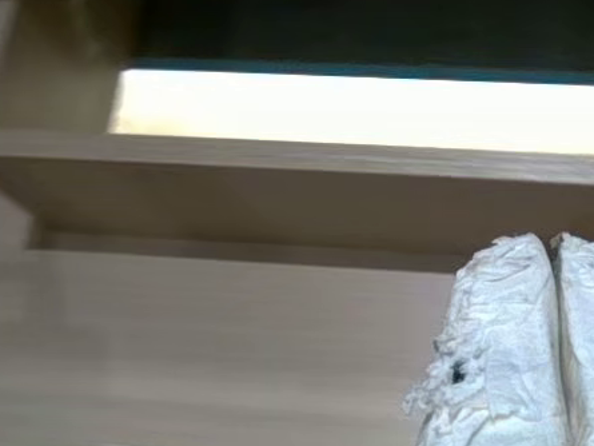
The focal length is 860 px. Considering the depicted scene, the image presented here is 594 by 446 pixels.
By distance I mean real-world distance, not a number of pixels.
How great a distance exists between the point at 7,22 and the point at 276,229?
0.21 meters

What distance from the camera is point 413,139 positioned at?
26.69 inches

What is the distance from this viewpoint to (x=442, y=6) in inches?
28.59

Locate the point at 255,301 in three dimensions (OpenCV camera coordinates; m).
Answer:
(-0.026, 0.055, 0.617)

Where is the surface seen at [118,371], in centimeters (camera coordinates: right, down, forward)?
(-11.9, 10.3, 62.2)

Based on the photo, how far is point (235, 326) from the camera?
0.61 metres

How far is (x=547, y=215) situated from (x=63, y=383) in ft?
1.15

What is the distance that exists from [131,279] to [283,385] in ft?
0.46

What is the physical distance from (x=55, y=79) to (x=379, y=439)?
33.3 cm

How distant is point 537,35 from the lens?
690 mm

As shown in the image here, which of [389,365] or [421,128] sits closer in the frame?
[389,365]

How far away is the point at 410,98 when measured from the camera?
69.6cm

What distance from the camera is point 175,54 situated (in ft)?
2.51

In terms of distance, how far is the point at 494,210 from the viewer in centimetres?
52.1

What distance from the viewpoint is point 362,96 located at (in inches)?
27.90

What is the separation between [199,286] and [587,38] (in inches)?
14.09

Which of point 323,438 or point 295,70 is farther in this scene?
point 295,70

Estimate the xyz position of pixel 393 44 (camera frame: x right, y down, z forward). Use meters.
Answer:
(0.081, -0.145, 0.723)

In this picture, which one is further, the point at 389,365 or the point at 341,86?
the point at 341,86

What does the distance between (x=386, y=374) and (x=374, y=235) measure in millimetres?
94

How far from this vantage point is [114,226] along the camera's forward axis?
65.3cm
